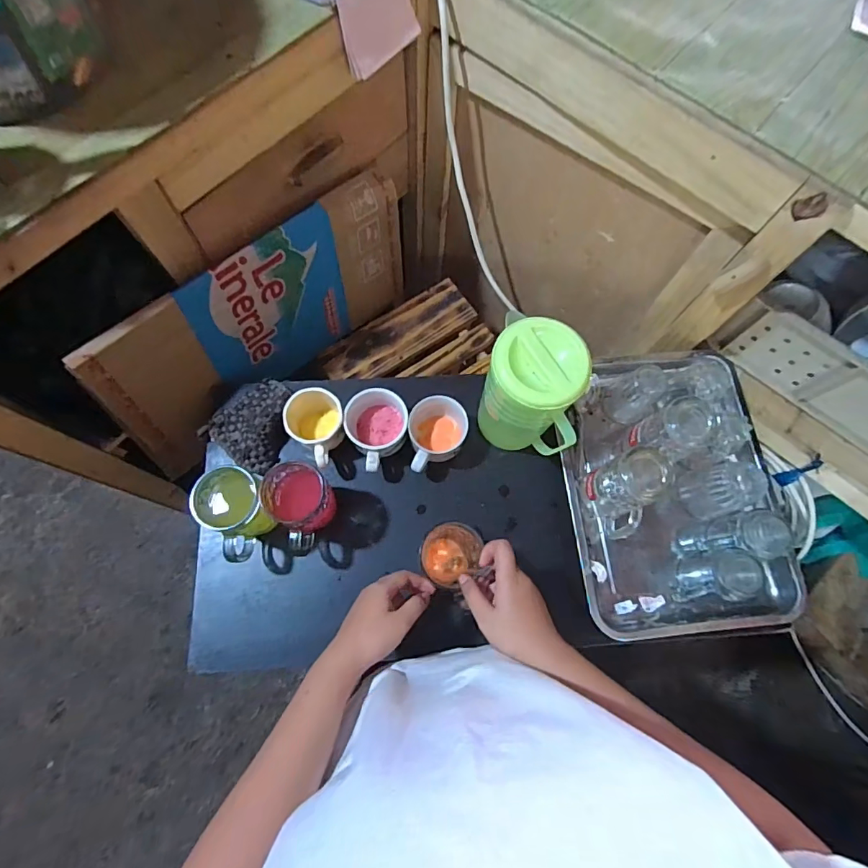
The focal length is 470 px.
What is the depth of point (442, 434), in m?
0.63
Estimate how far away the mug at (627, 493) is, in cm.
61.8
